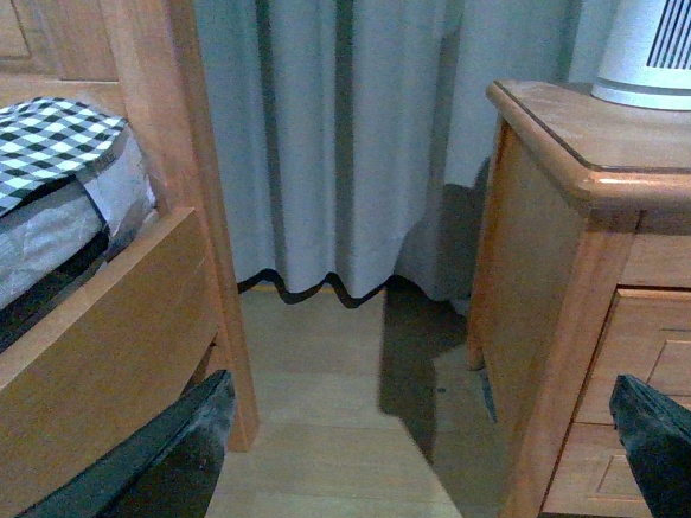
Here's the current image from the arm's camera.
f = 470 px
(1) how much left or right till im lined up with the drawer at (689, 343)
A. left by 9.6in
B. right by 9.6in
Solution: B
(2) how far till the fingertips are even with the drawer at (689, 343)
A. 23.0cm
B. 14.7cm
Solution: A
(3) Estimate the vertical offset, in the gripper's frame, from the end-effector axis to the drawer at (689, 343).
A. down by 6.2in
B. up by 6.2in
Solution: A
